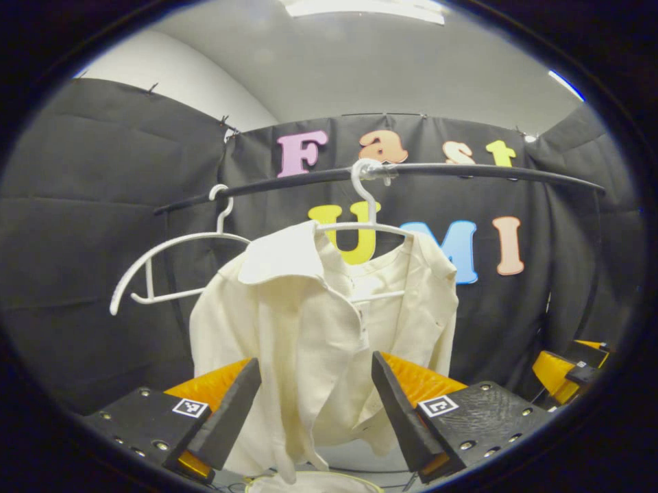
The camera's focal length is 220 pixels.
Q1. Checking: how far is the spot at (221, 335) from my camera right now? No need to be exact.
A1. 7 inches

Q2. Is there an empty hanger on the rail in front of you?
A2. Yes, an empty hanger is on the left side of the rail.

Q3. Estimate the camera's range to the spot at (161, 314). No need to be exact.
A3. 28 inches

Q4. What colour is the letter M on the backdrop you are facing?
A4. Light blue.

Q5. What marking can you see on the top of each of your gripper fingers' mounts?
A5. A black-and-white square tag.

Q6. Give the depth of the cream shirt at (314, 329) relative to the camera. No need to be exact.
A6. 7 inches

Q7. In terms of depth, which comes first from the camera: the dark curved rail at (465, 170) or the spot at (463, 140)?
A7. The dark curved rail at (465, 170)

